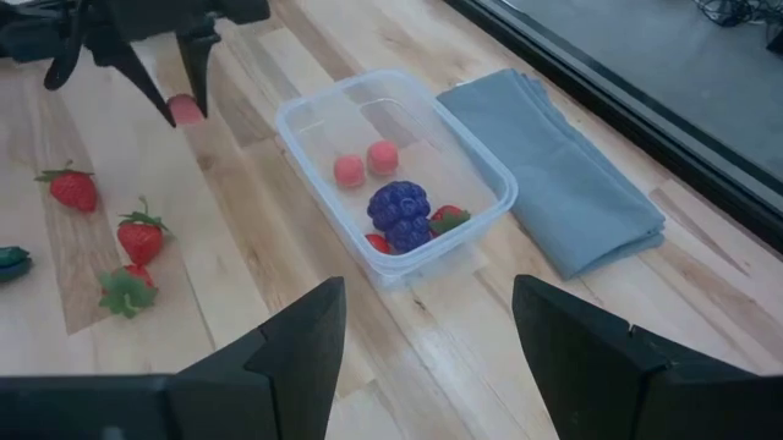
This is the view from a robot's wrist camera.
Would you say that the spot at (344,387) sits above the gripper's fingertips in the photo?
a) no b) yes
a
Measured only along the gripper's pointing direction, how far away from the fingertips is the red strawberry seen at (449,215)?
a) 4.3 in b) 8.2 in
b
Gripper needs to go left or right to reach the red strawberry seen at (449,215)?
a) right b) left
a
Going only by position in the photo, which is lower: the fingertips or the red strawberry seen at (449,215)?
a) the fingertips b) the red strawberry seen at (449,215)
a
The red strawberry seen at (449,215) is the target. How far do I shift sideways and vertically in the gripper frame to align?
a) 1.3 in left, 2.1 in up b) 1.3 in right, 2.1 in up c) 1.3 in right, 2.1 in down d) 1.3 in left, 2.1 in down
c
